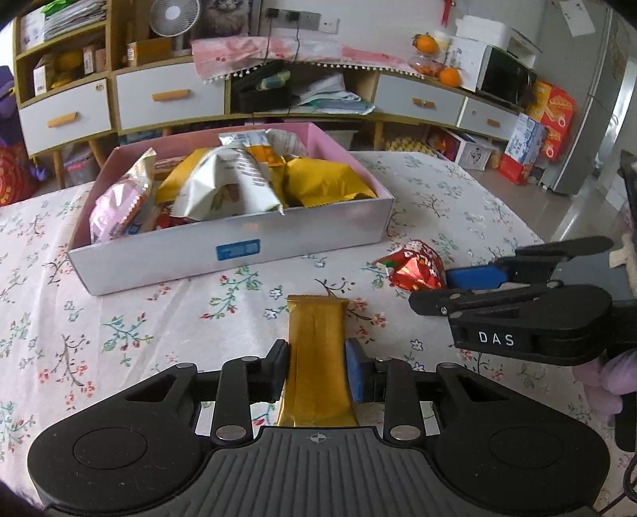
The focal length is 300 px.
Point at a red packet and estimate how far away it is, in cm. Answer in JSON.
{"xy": [414, 266], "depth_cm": 20.1}
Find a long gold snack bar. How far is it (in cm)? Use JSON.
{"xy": [317, 349], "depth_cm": 15.0}
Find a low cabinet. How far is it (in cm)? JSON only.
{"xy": [167, 94], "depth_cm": 70.6}
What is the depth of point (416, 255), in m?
0.202
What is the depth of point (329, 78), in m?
0.920
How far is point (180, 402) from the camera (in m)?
0.071
